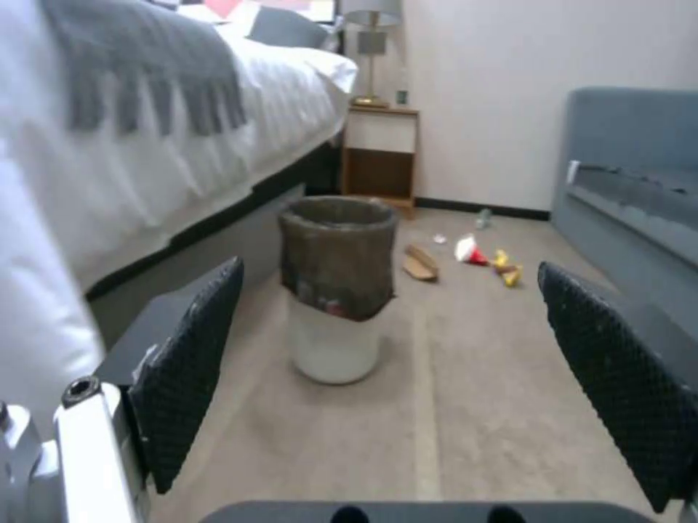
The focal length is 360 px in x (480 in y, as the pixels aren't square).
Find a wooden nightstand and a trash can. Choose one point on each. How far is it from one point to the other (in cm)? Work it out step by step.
Wooden nightstand: pixel (379, 155), depth: about 193.9 cm
Trash can: pixel (338, 238), depth: about 62.3 cm
Difference across the image: about 45.4 cm
Depth difference = 193.9 - 62.3 = 131.6 cm
Straight-line distance = sqrt(difference across the image^2 + depth difference^2) = sqrt(45.4^2 + 131.6^2) = 139.2 cm
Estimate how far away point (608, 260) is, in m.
1.33
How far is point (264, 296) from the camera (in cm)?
105.1
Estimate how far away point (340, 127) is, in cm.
168.6
